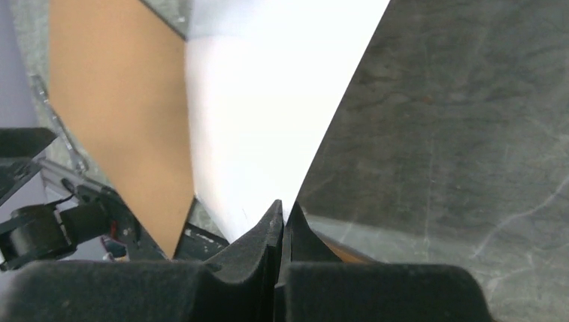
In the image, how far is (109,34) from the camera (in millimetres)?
448

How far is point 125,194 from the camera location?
1.765ft

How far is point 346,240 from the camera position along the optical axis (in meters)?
0.30

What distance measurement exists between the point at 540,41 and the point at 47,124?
80.1 centimetres

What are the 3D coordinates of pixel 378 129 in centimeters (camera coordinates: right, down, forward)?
(7.4, -2.5, 25.3)

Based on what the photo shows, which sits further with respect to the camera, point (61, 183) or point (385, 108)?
point (61, 183)

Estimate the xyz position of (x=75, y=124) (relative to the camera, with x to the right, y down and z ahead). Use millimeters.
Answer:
(-368, -63, 589)

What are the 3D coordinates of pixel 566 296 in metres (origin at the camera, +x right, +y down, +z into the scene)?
(0.184, 0.089, 0.202)

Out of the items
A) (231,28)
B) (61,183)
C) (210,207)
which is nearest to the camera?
(231,28)

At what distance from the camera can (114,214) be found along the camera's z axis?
566mm

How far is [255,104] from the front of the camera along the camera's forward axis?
291 millimetres

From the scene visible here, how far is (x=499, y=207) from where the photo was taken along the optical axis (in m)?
0.21

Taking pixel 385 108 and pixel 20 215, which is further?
pixel 20 215

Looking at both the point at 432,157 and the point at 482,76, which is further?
the point at 432,157

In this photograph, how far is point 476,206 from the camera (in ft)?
0.73

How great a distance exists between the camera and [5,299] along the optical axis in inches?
1.28

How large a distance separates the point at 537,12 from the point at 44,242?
2.002 ft

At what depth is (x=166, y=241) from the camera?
0.49m

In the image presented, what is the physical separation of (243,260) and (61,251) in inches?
21.49

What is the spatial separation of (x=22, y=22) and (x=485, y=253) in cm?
80.5

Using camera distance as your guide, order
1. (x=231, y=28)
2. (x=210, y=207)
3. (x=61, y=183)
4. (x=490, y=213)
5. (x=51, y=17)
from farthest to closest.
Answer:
(x=61, y=183)
(x=51, y=17)
(x=210, y=207)
(x=231, y=28)
(x=490, y=213)

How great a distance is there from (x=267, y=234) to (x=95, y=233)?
0.56m

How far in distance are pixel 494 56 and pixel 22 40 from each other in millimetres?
786
